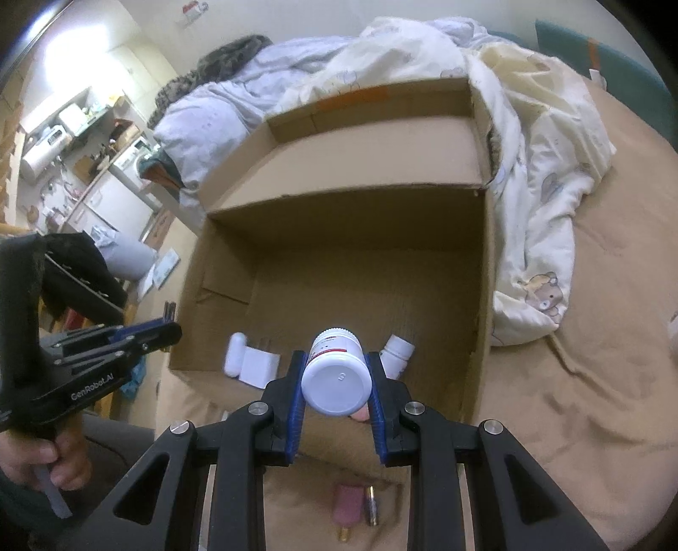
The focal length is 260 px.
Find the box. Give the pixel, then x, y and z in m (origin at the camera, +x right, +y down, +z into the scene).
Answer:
(360, 237), at (0.023, -0.056, 0.256)

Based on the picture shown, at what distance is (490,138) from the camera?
0.403 feet

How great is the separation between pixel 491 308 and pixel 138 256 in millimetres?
2159

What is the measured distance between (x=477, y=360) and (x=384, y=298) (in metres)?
0.131

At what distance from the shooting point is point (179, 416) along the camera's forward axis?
11.96 inches

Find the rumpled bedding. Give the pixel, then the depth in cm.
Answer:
(530,178), 22.2 cm

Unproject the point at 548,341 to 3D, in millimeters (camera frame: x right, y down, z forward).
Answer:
(204, 45, 187)

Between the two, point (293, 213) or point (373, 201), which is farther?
point (293, 213)

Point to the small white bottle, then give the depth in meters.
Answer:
(396, 350), 0.213 meters

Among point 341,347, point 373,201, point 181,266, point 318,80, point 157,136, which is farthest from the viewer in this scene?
point 181,266

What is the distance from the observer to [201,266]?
10.41 inches

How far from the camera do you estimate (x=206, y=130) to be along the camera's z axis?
0.424m

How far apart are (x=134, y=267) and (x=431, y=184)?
6.975ft

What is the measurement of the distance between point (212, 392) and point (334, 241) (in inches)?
7.86

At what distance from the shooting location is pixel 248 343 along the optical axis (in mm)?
314

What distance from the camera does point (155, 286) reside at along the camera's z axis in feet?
4.804

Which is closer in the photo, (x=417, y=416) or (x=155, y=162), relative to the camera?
(x=417, y=416)

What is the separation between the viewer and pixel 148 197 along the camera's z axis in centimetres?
212.4

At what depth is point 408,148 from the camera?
19.4 centimetres

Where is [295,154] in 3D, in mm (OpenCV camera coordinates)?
(-50, -167, 277)
